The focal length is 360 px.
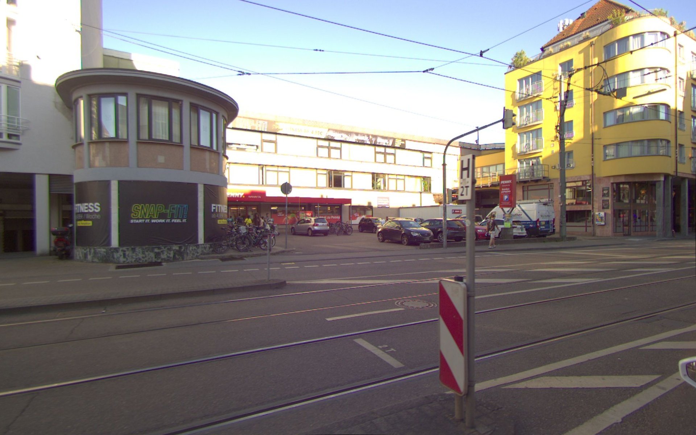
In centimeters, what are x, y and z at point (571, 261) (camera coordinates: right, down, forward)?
(761, 137, 1233)

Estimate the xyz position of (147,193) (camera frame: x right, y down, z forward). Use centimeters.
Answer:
(-751, -94, 1321)

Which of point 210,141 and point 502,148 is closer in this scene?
point 210,141

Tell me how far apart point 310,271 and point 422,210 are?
1117 inches

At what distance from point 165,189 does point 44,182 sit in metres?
6.54

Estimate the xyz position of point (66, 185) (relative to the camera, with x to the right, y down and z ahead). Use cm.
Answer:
(-1271, -148, 1597)

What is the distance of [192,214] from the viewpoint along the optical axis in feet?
46.7

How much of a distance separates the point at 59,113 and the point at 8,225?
43.8ft

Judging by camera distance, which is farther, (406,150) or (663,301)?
(406,150)

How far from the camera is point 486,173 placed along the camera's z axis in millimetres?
42326

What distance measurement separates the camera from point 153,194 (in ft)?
43.6

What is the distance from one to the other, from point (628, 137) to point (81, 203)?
3670 cm

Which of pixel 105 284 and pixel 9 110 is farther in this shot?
pixel 9 110

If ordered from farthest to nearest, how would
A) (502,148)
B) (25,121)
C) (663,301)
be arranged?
1. (502,148)
2. (25,121)
3. (663,301)

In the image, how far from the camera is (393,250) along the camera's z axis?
1670 cm

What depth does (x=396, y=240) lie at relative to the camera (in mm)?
21934

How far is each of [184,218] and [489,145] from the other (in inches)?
1682

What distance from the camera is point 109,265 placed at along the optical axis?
41.2 feet

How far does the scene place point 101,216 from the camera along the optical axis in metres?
13.0

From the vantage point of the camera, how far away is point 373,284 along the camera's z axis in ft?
28.0

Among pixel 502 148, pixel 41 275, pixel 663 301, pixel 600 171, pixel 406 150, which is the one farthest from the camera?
pixel 406 150

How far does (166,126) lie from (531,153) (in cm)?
3437

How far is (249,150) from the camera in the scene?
32858 mm
